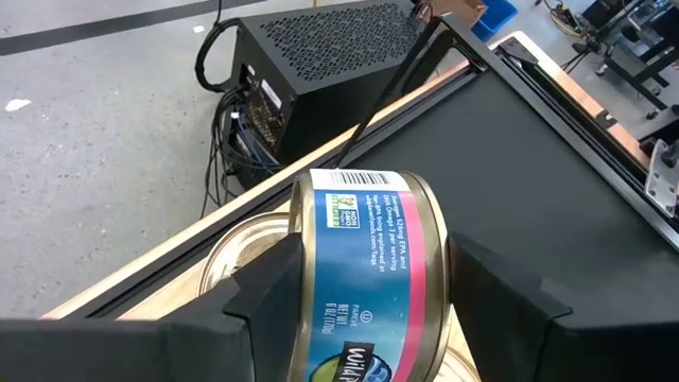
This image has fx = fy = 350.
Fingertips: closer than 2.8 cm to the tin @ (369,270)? yes
